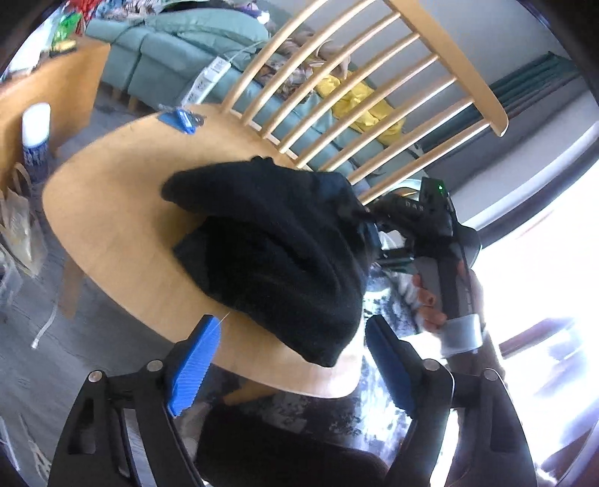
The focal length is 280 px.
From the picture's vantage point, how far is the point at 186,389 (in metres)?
0.068

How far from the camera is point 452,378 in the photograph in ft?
0.204

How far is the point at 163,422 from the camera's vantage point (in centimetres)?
4.8

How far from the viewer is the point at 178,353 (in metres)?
0.076

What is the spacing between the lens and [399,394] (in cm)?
6.9

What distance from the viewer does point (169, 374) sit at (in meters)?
0.066

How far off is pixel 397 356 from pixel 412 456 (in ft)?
0.125

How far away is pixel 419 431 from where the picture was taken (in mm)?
47

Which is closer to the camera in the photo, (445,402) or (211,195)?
(445,402)

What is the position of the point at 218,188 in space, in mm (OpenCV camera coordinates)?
(-55, -49, 168)

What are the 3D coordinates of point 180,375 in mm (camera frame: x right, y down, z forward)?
(-35, 35, 67)

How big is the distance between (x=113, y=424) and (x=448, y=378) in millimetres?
98

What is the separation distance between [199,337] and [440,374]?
0.272ft

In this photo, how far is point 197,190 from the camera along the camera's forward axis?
0.549 feet

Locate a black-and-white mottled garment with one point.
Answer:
(330, 416)

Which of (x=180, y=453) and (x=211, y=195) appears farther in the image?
(x=211, y=195)

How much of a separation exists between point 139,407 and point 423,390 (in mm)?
80
